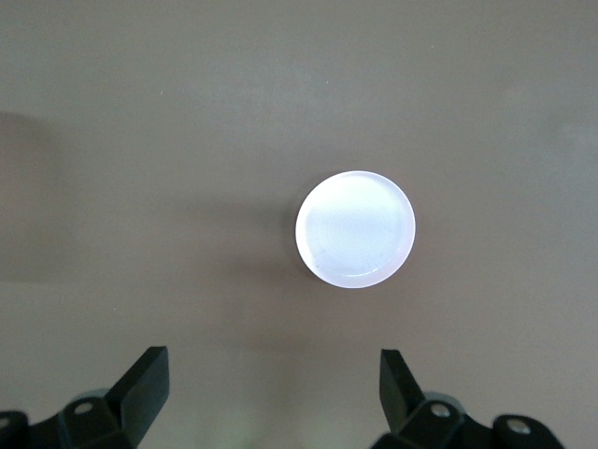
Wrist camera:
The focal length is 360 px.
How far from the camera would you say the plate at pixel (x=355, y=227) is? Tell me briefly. Looking through the camera, the plate at pixel (x=355, y=227) is about 22.4 in away.
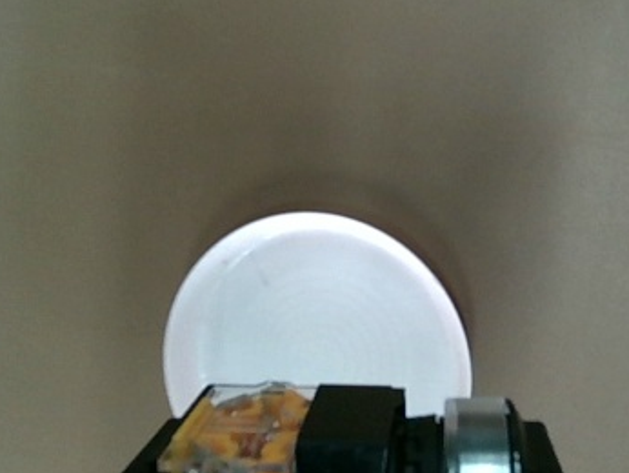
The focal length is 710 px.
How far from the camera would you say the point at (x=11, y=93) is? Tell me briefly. Looking through the camera, the point at (x=11, y=93) is about 18.6 in away.
